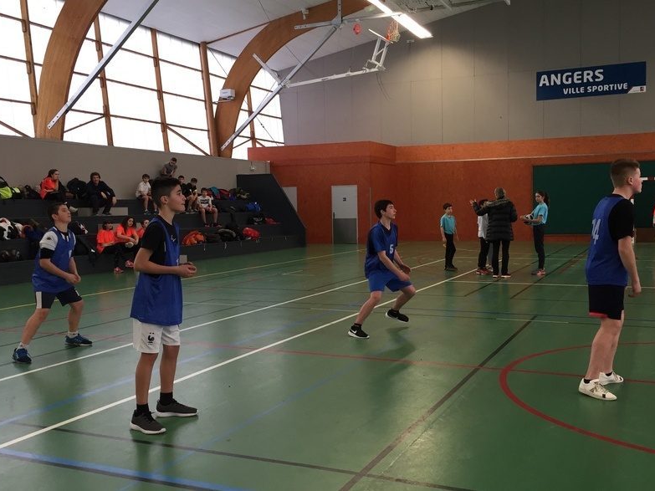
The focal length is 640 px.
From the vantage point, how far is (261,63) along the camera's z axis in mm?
27700

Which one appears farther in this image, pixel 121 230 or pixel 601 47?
pixel 601 47

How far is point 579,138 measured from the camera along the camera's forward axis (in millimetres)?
26243

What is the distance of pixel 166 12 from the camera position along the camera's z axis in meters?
24.5

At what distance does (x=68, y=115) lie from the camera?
2238cm

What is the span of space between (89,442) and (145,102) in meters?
22.8

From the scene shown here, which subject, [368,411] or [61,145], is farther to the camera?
[61,145]

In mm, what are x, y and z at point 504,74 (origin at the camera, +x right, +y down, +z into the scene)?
(7745, -7488, 27732)

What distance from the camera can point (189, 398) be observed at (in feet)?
17.7

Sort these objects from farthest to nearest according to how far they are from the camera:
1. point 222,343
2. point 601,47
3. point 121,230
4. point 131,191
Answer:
point 601,47
point 131,191
point 121,230
point 222,343

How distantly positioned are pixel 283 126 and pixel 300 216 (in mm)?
6464

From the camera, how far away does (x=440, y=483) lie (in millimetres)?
3549

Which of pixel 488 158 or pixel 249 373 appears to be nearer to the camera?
pixel 249 373

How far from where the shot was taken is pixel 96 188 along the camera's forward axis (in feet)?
61.5

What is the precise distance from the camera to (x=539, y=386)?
540 cm

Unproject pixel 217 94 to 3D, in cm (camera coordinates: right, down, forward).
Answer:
(-501, -693, 2932)

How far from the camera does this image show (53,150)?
62.7 feet

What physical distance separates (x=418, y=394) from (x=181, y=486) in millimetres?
2286

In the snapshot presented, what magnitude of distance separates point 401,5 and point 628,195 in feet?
67.0

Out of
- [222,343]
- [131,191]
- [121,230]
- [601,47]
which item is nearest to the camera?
[222,343]

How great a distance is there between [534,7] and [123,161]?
715 inches

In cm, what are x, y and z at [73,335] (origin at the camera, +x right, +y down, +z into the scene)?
(-300, 107, 759)

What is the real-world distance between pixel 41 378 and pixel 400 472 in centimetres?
400
